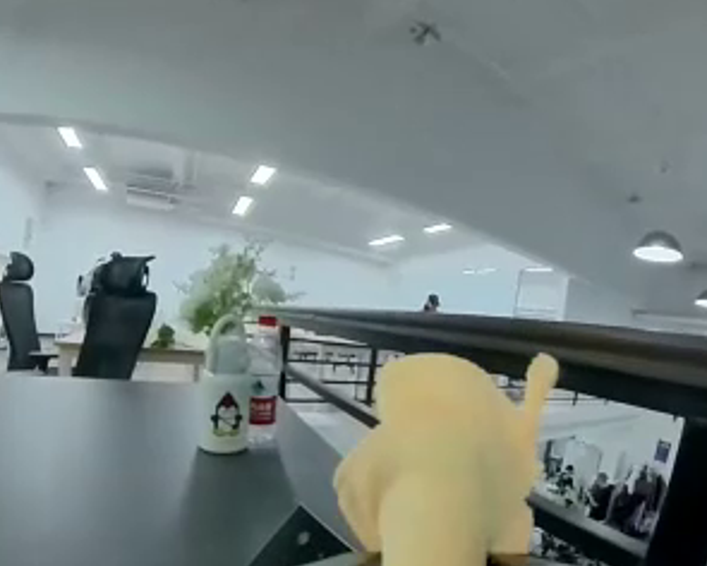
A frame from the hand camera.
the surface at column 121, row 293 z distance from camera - 4.9 feet
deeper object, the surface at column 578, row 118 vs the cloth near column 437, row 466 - The surface at column 578, row 118
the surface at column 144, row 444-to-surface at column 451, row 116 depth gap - 9.3 feet
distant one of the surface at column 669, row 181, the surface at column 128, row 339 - The surface at column 669, row 181
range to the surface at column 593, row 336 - 1.0 feet
